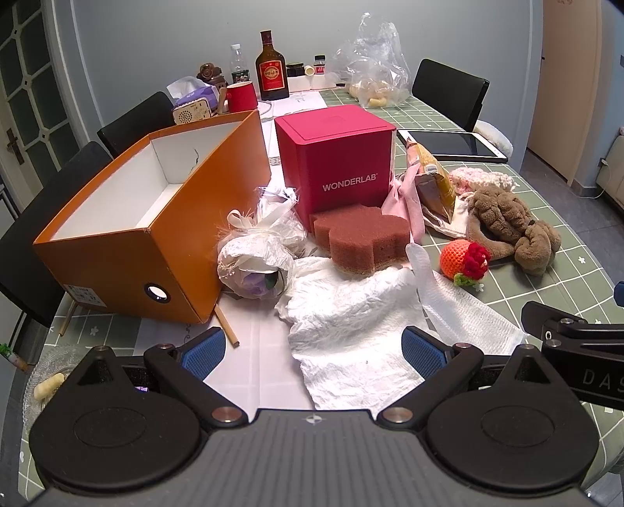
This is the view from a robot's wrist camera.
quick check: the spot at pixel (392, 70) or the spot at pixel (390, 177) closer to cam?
the spot at pixel (390, 177)
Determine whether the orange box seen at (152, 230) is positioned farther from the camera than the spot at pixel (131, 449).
yes
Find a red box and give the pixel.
(335, 156)
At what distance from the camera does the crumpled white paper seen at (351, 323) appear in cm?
23.0 centimeters
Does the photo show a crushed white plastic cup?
no
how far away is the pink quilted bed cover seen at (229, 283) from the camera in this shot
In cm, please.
not visible
